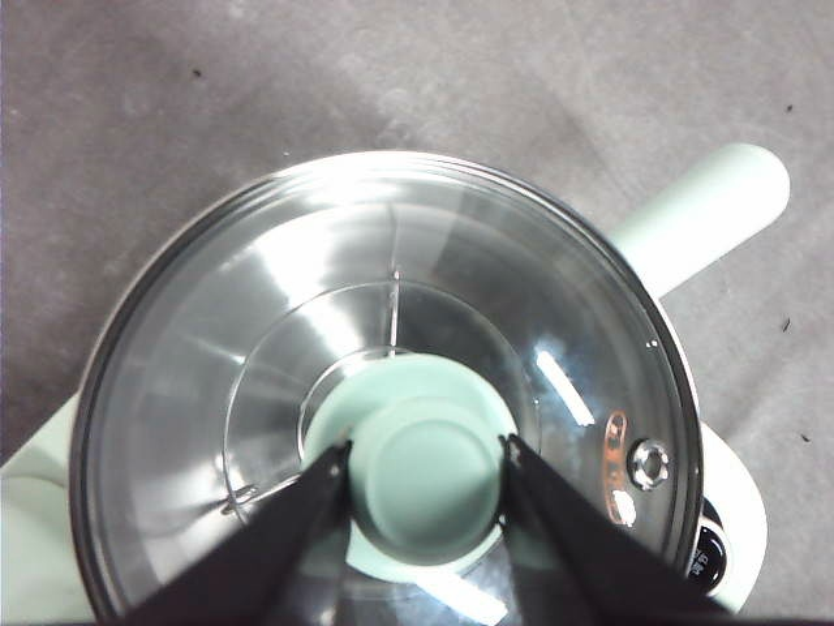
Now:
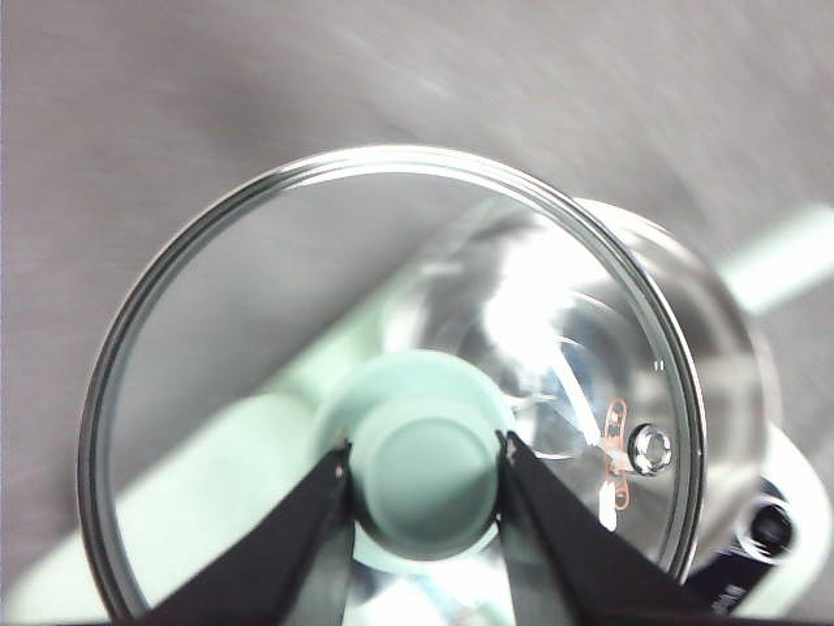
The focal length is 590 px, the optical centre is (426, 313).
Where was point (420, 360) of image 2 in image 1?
moved
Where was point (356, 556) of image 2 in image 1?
moved
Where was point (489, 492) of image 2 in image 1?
moved
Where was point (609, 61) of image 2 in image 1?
out of view
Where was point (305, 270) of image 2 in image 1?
[68, 278]
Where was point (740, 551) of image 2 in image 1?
hidden
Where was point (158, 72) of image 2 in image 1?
out of view
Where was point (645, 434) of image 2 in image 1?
moved
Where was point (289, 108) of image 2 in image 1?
[20, 53]
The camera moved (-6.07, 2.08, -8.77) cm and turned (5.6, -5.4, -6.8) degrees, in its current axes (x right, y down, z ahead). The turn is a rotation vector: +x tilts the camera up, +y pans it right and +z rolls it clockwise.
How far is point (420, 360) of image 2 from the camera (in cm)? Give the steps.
Match in image 1: it moved, so can't triangulate
Depth by eye ≈ 12.2 cm
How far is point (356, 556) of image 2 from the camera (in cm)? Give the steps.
Match in image 1: it moved, so can't triangulate
Depth by eye ≈ 11.3 cm
